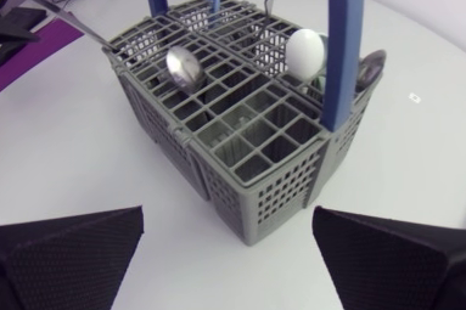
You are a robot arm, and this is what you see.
Looking at the picture, what's the actual width of the metal spoon at pixel x=186, y=71?
0.9 inches.
Between the metal spoon at pixel x=186, y=71 and the basket at pixel x=254, y=136, what's the distance?
2.6 inches.
Depth reading at the metal spoon at pixel x=186, y=71?
7.3 inches.
